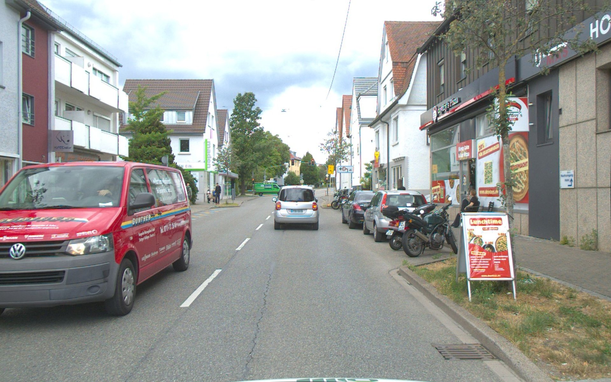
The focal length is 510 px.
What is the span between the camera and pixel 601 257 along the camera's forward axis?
10082mm

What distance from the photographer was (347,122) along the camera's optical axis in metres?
63.5

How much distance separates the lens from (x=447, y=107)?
20711mm

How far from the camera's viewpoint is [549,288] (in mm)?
7294

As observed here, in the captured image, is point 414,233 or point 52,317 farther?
point 414,233

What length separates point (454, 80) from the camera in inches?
823

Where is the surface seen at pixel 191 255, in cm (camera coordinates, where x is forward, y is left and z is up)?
(1001, 233, -125)

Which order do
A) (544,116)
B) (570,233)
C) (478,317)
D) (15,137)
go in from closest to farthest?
(478,317) → (570,233) → (544,116) → (15,137)

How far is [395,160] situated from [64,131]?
19591mm

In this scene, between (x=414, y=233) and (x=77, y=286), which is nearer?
(x=77, y=286)

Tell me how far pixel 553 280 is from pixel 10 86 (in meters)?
17.1

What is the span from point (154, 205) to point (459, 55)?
4688mm

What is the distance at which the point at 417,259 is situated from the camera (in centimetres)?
1114

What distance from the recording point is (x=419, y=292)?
25.3 ft

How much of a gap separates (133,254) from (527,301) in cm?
511

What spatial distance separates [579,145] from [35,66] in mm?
17960

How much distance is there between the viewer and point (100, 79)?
28.6 metres

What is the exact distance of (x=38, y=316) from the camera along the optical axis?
6.30 m

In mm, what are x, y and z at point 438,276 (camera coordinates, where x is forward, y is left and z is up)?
(8289, -2071, -1354)

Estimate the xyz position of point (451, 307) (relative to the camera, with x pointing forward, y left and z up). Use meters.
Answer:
(6.52, -1.79, -1.44)

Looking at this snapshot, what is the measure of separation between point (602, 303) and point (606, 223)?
509cm

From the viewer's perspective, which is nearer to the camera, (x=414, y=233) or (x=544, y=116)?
(x=414, y=233)

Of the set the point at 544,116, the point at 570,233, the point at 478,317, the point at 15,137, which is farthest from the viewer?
the point at 15,137
